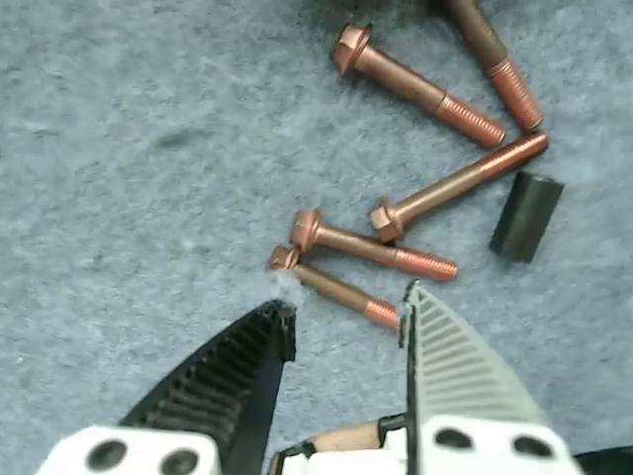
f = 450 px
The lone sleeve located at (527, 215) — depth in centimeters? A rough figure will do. Around 18 centimetres.
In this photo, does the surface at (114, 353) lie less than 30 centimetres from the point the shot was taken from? yes
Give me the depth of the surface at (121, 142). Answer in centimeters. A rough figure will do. Looks like 19 centimetres.
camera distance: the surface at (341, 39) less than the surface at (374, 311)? yes
